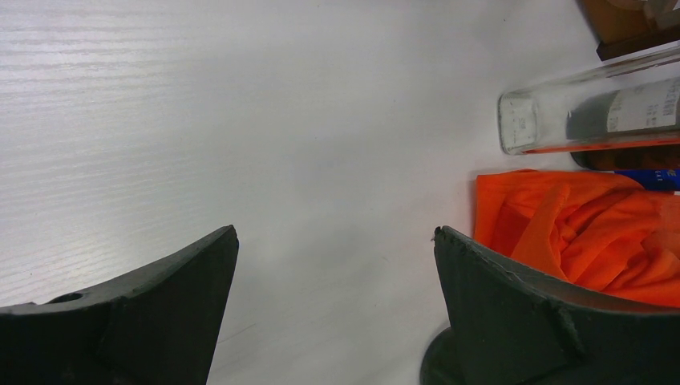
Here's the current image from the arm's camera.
Sliding the bottle at pixel x=605, y=108 over to the orange cloth at pixel x=588, y=228 would move it in the image in this vertical direction: down.
The sideways direction that takes the gripper away from the bottle at pixel x=605, y=108 is left.
With respect to the orange cloth at pixel x=588, y=228, the fingertips show up on the left side of the frame.
